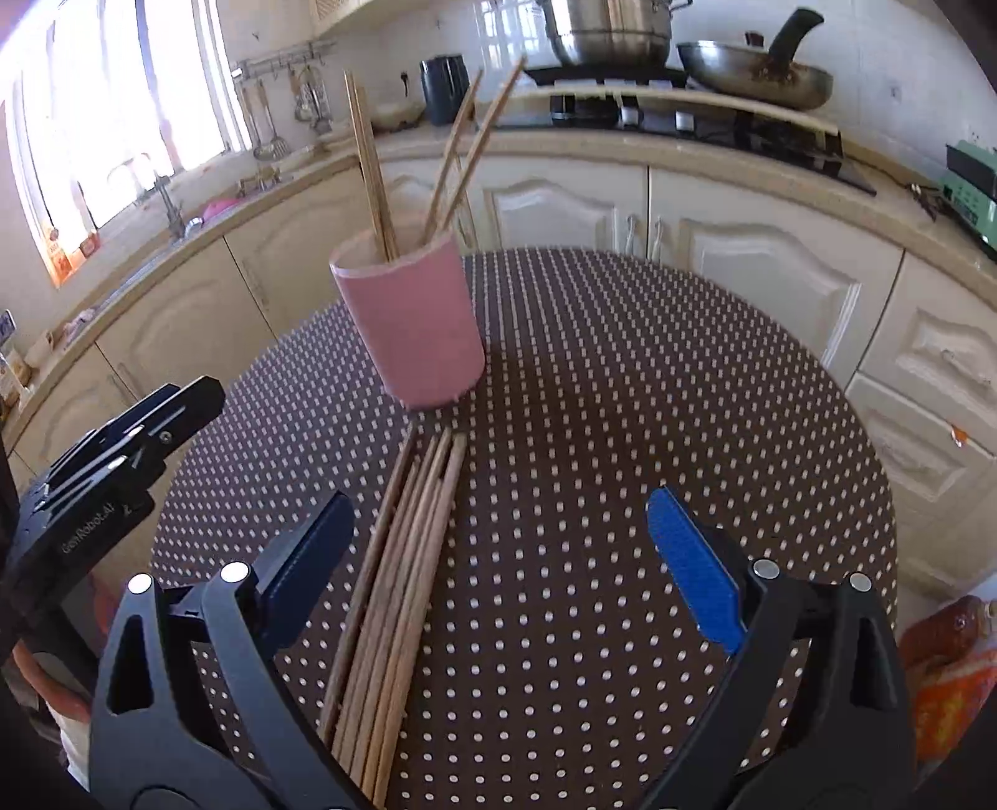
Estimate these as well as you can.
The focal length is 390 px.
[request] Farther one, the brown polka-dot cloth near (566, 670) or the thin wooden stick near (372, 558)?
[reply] the thin wooden stick
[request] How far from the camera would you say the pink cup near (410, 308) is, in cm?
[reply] 21.3 cm
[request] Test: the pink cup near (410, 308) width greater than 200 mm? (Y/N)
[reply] N
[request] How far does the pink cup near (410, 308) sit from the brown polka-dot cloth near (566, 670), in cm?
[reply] 20.6 cm
